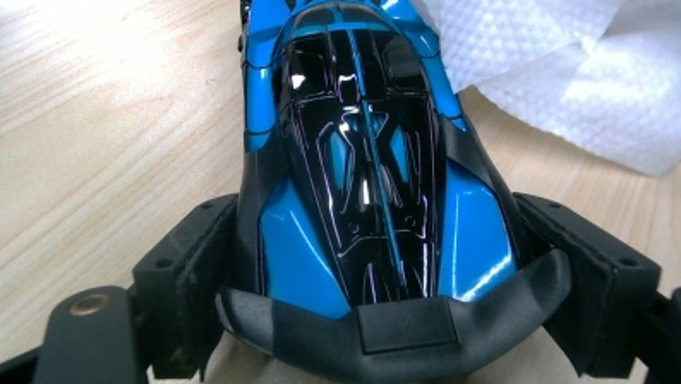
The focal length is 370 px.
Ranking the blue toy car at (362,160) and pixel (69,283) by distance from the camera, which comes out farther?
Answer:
Pixel (69,283).
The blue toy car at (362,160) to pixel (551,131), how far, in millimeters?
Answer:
93 mm.
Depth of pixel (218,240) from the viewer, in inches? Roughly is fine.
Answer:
3 in.
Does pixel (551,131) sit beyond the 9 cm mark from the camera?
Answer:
Yes.
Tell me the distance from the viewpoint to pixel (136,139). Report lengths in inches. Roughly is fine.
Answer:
5 in.
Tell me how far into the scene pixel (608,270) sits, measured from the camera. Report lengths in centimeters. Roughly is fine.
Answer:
6 cm.
